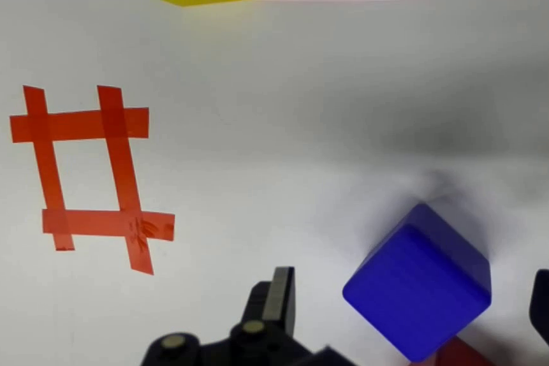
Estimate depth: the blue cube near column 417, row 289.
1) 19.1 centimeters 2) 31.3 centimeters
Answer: 1
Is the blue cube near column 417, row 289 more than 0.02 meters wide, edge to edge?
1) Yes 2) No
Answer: 1
